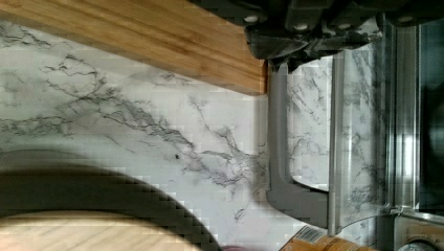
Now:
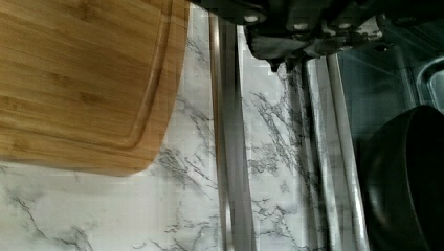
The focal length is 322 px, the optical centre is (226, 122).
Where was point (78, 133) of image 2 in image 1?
[238, 63]
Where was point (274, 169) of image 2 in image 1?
[358, 104]
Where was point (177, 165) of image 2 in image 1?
[289, 93]
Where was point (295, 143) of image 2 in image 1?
[375, 85]
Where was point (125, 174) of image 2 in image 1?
[260, 95]
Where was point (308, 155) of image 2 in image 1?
[383, 95]
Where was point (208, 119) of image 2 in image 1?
hidden
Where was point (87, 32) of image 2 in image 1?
out of view
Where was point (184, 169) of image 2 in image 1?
[293, 96]
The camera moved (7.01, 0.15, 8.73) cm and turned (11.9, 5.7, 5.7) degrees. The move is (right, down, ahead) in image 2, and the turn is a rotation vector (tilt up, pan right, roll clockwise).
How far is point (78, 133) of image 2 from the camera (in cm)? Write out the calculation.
In image 1: (238, 63)
Lens distortion: small
Without the rotation = (238, 63) rotated by (-11.9, -5.7, -5.7) degrees = (203, 131)
Disparity in x = 203 - 78 = 125 px
Pixels from centre = 203 - 226 = -23 px
Depth = (focal length * move right - pixels from centre * move ahead) / disparity = (322 * 7.01 - (-23) * 8.73) / 125 = (2257.22 - (-200.79)) / 125 = 2458.01 / 125 = 19.7 cm
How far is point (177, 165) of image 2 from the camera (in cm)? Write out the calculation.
In image 1: (289, 93)
Lens distortion: small
Without the rotation = (289, 93) rotated by (-11.9, -5.7, -5.7) degrees = (256, 156)
Disparity in x = 256 - 177 = 79 px
Pixels from centre = 256 - 226 = 30 px
Depth = (focal length * move right - pixels from centre * move ahead) / disparity = (322 * 7.01 - 30 * 8.73) / 79 = (2257.22 - 261.9) / 79 = 1995.32 / 79 = 25.3 cm
